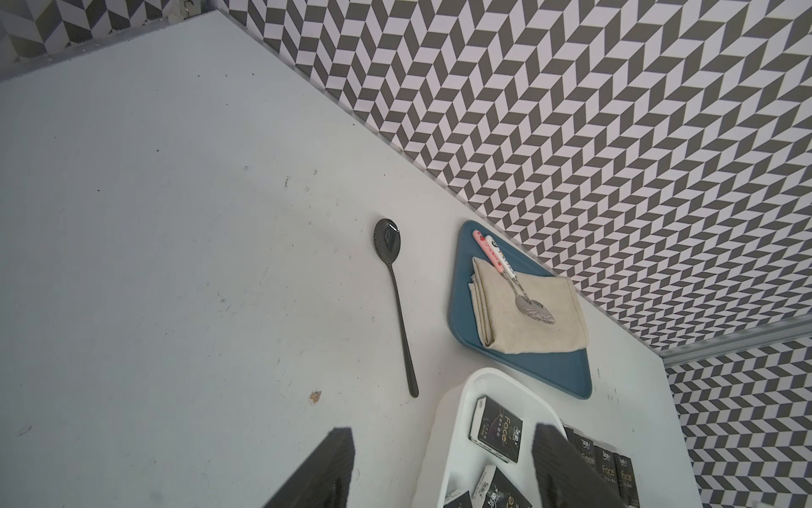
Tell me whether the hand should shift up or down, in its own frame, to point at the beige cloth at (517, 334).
down
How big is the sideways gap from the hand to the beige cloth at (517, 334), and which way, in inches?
right 5.6
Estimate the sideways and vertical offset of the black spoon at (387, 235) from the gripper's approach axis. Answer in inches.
left 1.9 and down 2.0
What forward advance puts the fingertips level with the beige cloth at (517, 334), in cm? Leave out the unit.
28.3
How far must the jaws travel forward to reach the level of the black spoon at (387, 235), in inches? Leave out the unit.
11.7
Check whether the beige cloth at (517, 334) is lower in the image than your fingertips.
no
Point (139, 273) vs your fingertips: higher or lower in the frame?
higher
